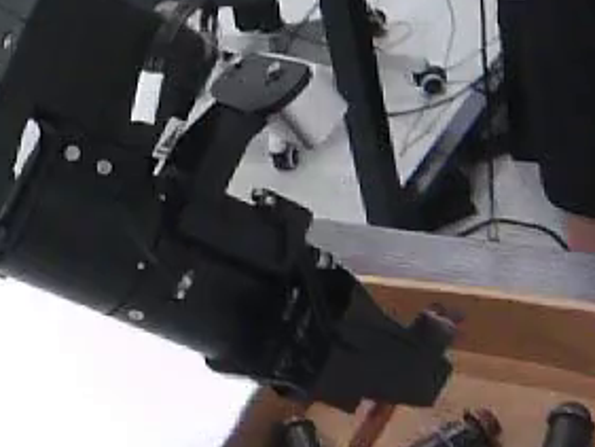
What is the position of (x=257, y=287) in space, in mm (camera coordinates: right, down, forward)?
(-15, 24, 396)

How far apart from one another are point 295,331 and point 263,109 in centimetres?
8.5

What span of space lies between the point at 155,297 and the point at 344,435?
18.7 cm

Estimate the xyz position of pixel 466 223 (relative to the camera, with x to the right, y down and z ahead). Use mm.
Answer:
(294, 1, 1860)

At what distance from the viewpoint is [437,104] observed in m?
2.079

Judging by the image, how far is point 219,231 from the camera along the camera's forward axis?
0.381 metres

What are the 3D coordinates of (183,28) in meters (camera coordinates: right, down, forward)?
(-0.041, -0.069, 0.369)

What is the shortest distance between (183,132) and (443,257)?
27.9cm

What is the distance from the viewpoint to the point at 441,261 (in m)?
0.631

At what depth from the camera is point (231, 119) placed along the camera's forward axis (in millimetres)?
386

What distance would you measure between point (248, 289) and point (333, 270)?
0.124 feet

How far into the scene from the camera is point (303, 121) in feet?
1.282

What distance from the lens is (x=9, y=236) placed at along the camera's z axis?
0.360 metres

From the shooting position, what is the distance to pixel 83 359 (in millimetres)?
631

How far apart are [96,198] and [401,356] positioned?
0.141 meters

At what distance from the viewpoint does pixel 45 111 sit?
0.355 m

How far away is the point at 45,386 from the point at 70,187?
28.8cm

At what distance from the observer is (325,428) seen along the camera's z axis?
0.538 meters
